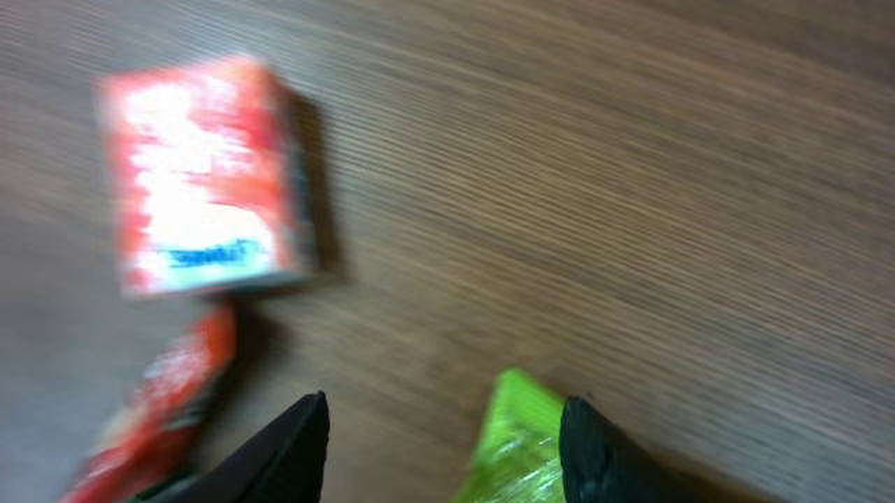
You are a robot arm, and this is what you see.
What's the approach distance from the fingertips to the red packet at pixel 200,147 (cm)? 6.8
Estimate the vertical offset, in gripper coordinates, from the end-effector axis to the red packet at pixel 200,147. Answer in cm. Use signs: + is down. -4.2
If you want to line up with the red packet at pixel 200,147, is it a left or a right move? left
